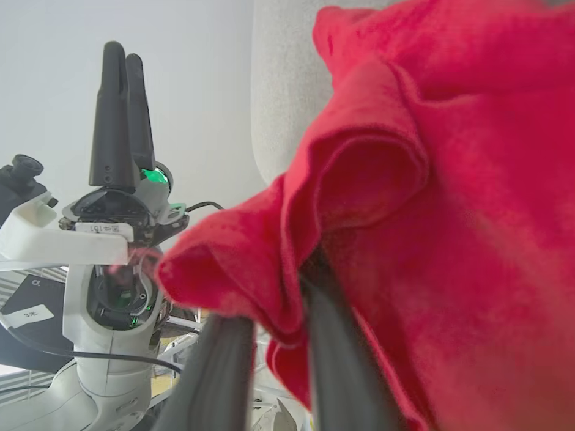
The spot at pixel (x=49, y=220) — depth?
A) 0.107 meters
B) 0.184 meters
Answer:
B)
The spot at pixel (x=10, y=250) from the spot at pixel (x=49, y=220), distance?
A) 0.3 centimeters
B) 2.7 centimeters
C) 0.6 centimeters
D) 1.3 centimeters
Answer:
B)
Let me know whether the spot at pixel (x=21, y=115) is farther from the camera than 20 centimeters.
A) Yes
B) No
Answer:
A)
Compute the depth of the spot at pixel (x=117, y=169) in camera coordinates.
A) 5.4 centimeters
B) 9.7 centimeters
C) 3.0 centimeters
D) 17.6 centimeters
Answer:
D)
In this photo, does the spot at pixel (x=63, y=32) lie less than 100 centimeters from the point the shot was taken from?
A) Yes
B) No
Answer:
A)
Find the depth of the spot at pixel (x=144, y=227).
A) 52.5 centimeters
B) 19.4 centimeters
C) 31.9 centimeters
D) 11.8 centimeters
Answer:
B)
